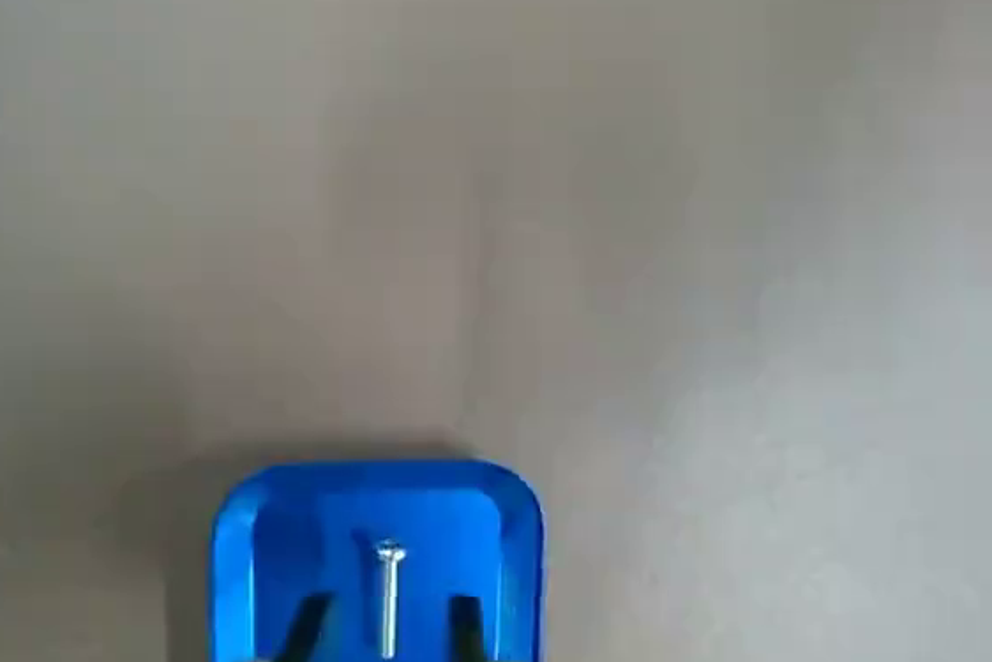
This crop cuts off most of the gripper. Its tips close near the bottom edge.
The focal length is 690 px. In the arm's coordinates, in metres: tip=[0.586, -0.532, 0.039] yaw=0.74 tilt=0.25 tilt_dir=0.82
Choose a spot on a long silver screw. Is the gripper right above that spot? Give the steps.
Long silver screw: at (387, 599)
Spot straight below the gripper: (379, 597)
Error right in the picture ~ 0.002 m
Error up in the picture ~ -0.001 m
Picture right, in the arm's axes = (cos(yaw), sin(yaw)) = (cos(0.74), sin(0.74)) = (0.738, 0.674)
Picture up, in the arm's axes = (-sin(yaw), cos(yaw)) = (-0.674, 0.738)
Move = error right * picture right + error up * picture up = 0.002 * (0.738, 0.674) + (-0.001) * (-0.674, 0.738) = (0.002, 0.001) m
Goal = tip + move = (0.586, -0.532) + (0.002, 0.001) = (0.588, -0.531) m
Distance to move = sqrt(0.002**2 + 0.001**2) = 0.002 m
Lined up (within 0.02 m)? 0.002 < 0.02, so yes
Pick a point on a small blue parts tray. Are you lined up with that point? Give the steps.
Small blue parts tray: at (373, 525)
Spot straight below the gripper: (379, 597)
Error right in the picture ~ -0.002 m
Error up in the picture ~ 0.019 m
Picture right, in the arm's axes = (cos(yaw), sin(yaw)) = (cos(0.74), sin(0.74)) = (0.738, 0.674)
Picture up, in the arm's axes = (-sin(yaw), cos(yaw)) = (-0.674, 0.738)
Move = error right * picture right + error up * picture up = -0.002 * (0.738, 0.674) + 0.019 * (-0.674, 0.738) = (-0.014, 0.013) m
Goal = tip + move = (0.586, -0.532) + (-0.014, 0.013) = (0.572, -0.519) m
Distance to move = sqrt((-0.014)**2 + 0.013**2) = 0.019 m
Lined up (within 0.02 m)? 0.019 < 0.02, so yes
